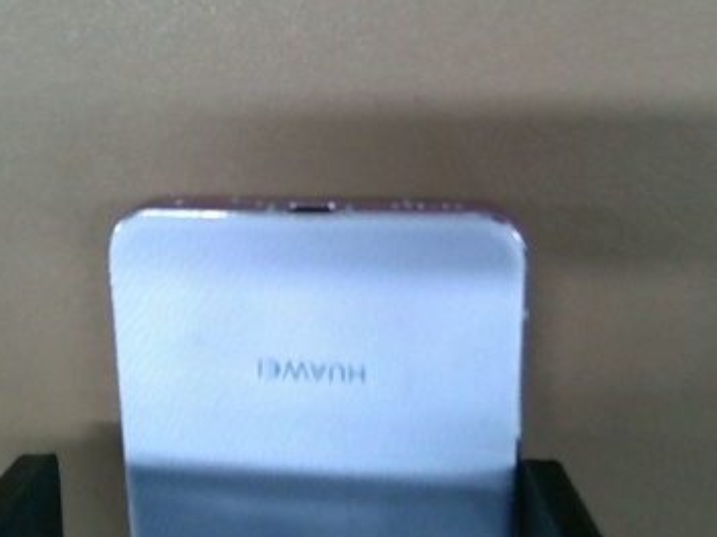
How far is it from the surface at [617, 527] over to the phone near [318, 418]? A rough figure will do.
Approximately 7cm.

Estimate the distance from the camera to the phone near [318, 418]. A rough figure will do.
Approximately 14cm.

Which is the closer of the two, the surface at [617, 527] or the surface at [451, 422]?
The surface at [451, 422].

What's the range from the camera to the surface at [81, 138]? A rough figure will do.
Approximately 15cm.

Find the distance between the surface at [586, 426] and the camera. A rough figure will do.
Approximately 16cm.

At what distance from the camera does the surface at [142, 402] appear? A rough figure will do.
Approximately 14cm.

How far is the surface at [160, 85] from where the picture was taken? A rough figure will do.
Approximately 14cm.

